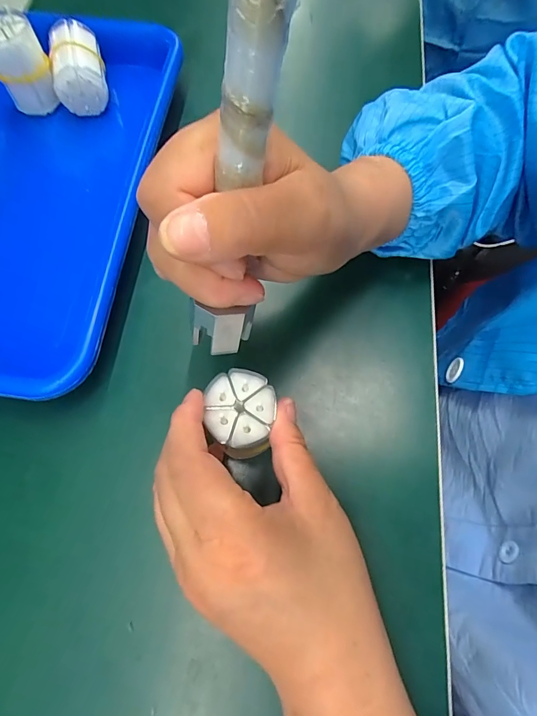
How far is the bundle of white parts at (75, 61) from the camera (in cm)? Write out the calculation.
Endpoints: (69, 18), (86, 117)
Real size ≈ 8.1 cm
Size in the image = √((86 − 69)² + (117 − 18)²) = 100 px
Focal length ≈ 390 px
Depth = focal length × real size / size in the image = 390 × 8.1 / 100 = 31.6 cm
